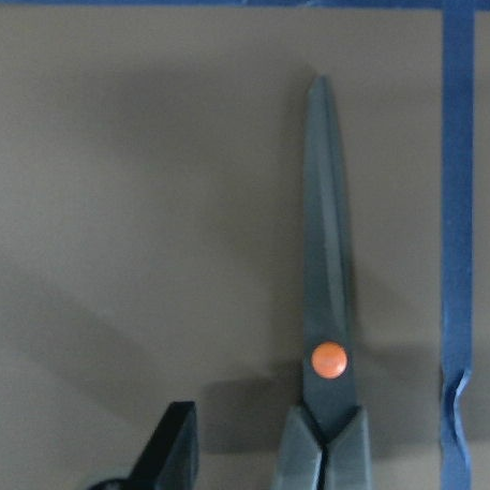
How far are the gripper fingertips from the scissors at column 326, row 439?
The gap between the jaw tips and the scissors at column 326, row 439 is about 1.5 centimeters.
